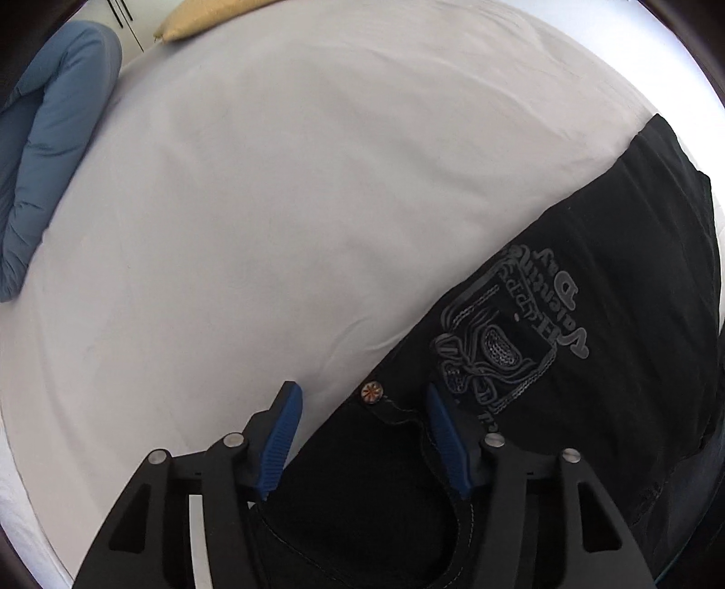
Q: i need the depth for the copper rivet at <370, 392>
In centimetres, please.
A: 11.2 cm
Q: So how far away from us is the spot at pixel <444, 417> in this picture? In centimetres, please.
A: 8.7 cm
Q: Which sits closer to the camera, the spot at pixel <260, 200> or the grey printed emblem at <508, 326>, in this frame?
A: The grey printed emblem at <508, 326>
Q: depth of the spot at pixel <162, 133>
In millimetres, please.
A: 190 mm
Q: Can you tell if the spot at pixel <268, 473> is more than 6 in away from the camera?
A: No
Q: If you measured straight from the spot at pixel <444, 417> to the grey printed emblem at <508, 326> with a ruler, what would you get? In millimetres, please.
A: 53 mm
